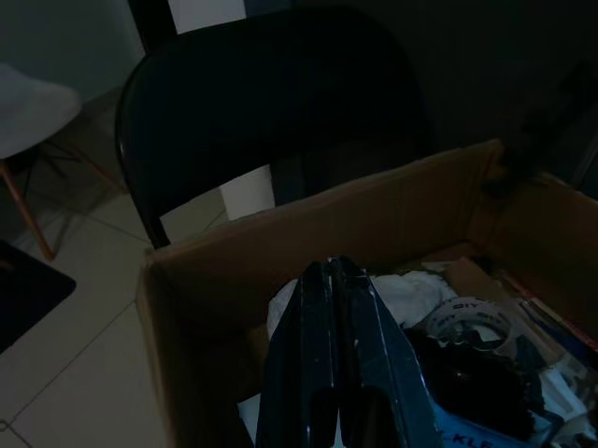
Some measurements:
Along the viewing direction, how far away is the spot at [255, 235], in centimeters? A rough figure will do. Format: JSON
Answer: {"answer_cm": 42}
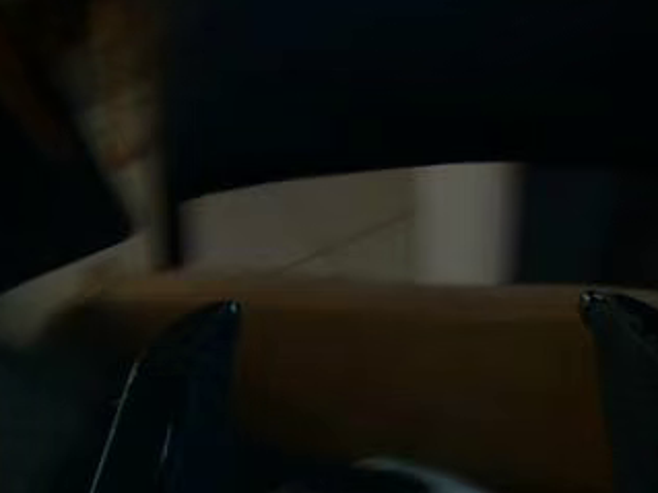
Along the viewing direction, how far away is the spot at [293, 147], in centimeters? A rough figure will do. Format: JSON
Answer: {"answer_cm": 48}
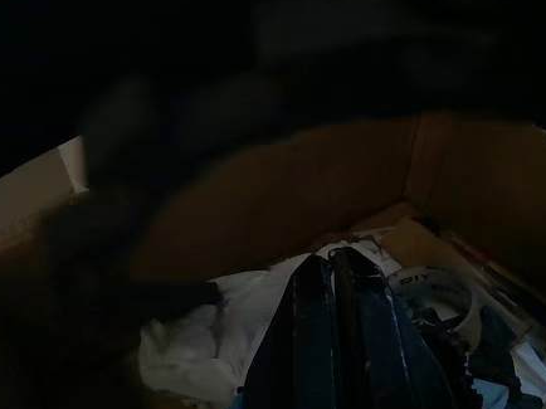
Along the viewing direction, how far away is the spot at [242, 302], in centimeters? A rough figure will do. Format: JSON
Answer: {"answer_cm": 39}
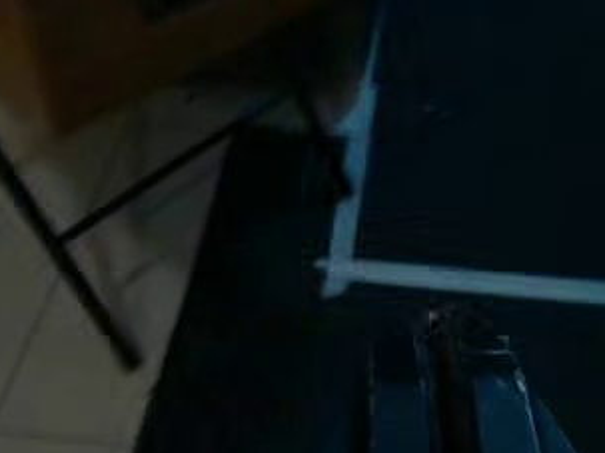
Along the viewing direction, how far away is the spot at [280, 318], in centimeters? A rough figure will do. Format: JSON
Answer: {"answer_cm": 103}
